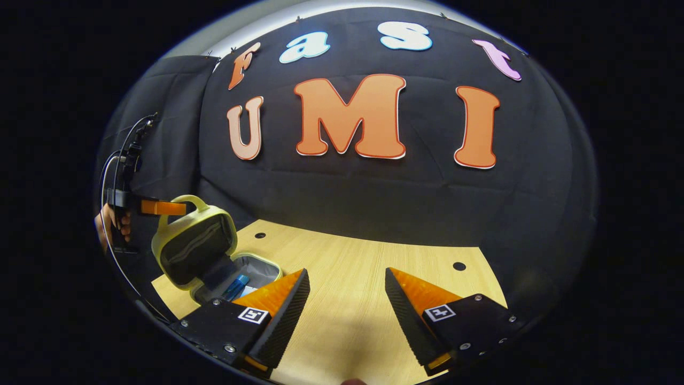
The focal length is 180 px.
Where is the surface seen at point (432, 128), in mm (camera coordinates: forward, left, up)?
(400, -245, 220)

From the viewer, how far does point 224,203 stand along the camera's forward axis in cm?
82.6

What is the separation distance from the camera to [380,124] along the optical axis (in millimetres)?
440

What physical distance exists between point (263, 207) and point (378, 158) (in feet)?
1.92

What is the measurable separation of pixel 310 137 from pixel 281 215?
42.5 cm

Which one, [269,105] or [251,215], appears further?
[251,215]

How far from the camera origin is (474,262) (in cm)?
45.8

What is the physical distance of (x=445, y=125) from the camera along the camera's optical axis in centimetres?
38.2

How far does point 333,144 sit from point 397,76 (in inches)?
12.49

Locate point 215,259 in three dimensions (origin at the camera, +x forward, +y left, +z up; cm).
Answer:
(37.7, 38.9, -20.8)

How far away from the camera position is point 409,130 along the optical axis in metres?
0.42

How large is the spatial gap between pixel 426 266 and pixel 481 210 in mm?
290

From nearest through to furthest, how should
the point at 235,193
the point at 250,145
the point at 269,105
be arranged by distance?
1. the point at 269,105
2. the point at 250,145
3. the point at 235,193

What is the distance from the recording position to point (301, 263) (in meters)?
0.54

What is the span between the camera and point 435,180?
1.524 ft

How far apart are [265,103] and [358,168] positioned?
0.47 metres

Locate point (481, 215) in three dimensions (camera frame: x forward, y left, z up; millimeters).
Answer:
(454, -474, -67)

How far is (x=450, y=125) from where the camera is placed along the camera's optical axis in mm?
377

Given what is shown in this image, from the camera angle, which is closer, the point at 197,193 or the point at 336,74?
the point at 336,74

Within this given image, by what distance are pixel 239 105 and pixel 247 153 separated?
27.4cm

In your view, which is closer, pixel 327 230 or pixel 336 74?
pixel 336 74

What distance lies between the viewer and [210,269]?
1.119ft

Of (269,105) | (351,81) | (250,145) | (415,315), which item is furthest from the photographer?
(250,145)
